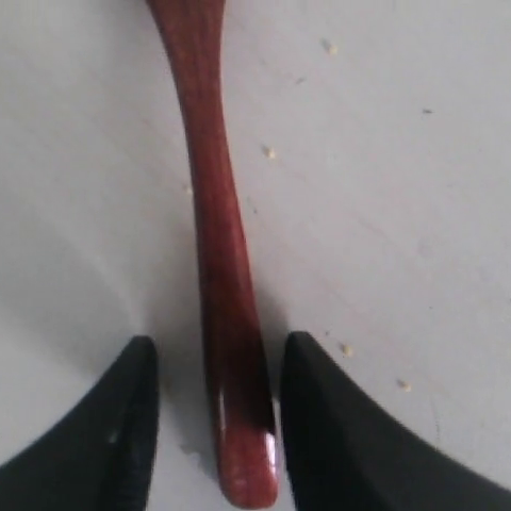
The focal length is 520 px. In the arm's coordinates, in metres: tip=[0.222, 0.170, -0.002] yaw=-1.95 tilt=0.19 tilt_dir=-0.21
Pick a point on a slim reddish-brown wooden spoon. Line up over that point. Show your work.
Slim reddish-brown wooden spoon: at (188, 23)
Spot straight below the gripper: (219, 361)
Gap right in the image: about -0.008 m
Gap up in the image: about 0.077 m
Image right, in the arm's axes = (cos(yaw), sin(yaw)) = (cos(-1.95), sin(-1.95)) = (-0.370, -0.929)
Image up, in the arm's axes = (-sin(yaw), cos(yaw)) = (0.929, -0.370)
Move = gap right * image right + gap up * image up = -0.008 * (-0.370, -0.929) + 0.077 * (0.929, -0.370) = (0.074, -0.021) m
Target = tip + move = (0.222, 0.170) + (0.074, -0.021) = (0.296, 0.149) m
Length of the move = sqrt(0.074^2 + (-0.021)^2) = 0.077 m
Lined up before the move (within 0.02 m)? 0.077 >= 0.02, so no
